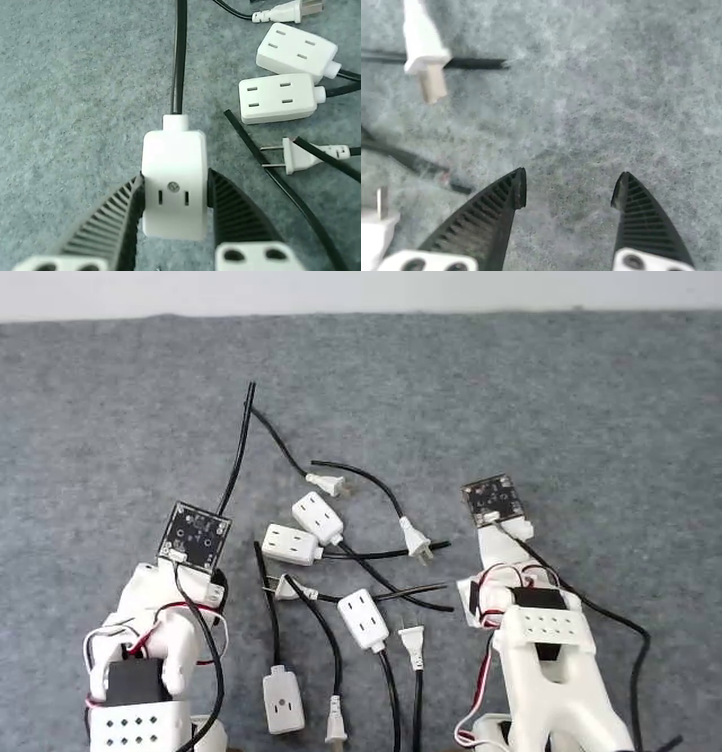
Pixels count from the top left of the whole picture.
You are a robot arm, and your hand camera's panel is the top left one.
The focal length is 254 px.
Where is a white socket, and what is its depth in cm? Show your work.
Location: (174, 152)
Endpoints: (175, 115), (175, 239)
Size in the image = 239 - 115 = 124 px
Actual size ~ 6.0 cm
Depth = focal length * actual size / size in the image = 254 * 6.0 / 124 = 12.3 cm
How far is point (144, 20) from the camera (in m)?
0.262
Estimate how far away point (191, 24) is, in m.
0.244
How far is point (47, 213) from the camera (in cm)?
21.7
